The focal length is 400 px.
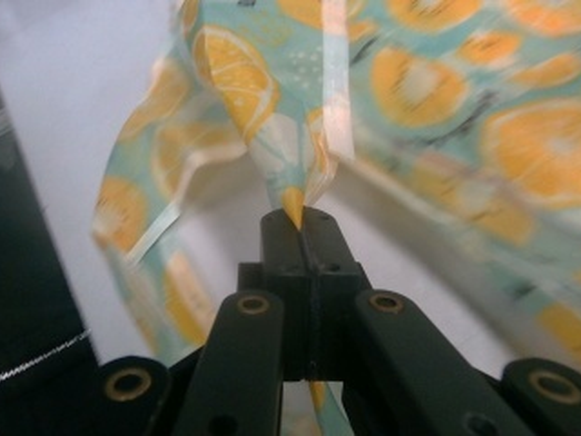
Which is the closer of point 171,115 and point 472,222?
point 472,222

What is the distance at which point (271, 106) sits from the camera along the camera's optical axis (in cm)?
13.2

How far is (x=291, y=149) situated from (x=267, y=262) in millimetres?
51

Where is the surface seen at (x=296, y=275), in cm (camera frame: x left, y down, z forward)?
(-0.1, 1.2, 8.3)

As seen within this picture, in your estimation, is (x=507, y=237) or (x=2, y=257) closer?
(x=507, y=237)

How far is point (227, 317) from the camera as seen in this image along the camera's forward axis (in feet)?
0.228

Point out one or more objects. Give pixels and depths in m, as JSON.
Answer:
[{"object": "bag", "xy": [509, 118], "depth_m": 0.185}]

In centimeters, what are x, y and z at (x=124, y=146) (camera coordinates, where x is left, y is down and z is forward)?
(8.2, -3.5, 18.8)

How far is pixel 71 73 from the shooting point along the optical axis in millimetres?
235

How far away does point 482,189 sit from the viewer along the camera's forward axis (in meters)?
0.173

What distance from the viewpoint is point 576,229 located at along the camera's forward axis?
0.162 meters

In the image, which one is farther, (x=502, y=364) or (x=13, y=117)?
(x=13, y=117)

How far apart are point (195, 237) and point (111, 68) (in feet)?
0.436

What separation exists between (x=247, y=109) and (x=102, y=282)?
107 millimetres

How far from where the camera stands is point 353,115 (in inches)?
7.60

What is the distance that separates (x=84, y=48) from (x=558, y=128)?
26.8cm

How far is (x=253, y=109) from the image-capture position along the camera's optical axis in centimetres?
12.8

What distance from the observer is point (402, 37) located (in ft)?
0.681
